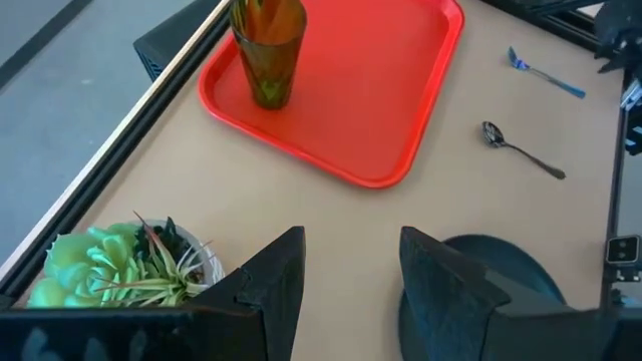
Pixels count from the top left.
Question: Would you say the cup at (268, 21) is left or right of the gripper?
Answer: Left

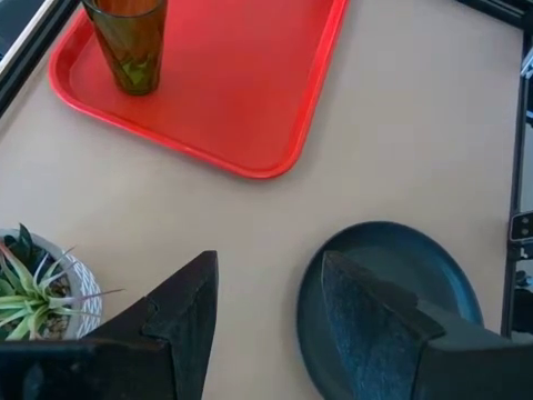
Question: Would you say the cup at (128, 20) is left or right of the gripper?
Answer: Left

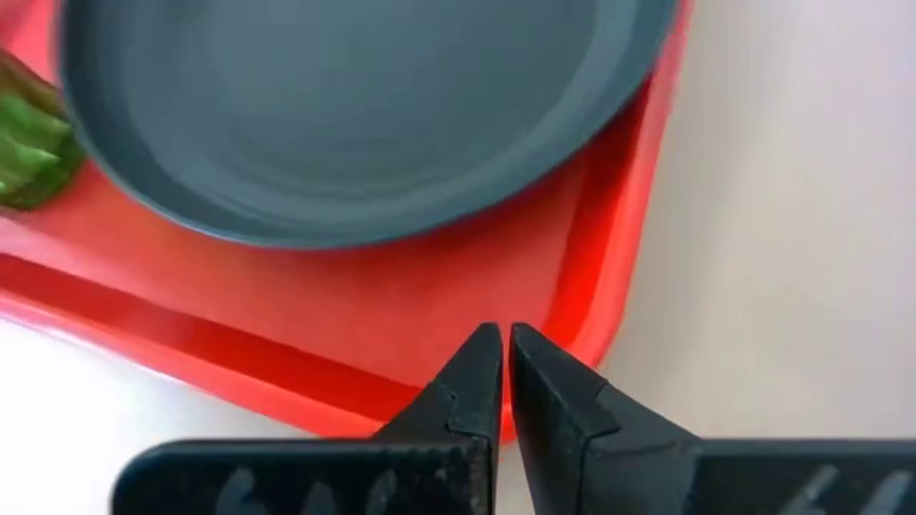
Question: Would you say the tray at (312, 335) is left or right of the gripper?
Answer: Left

